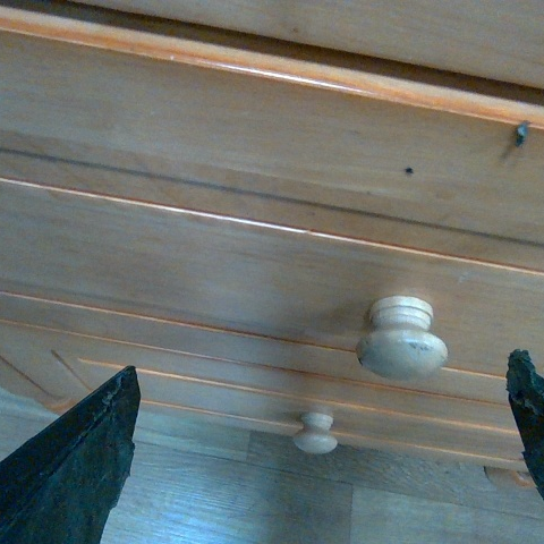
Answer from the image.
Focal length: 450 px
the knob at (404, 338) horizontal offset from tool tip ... 2.3 centimetres right
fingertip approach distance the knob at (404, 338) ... 1.5 centimetres
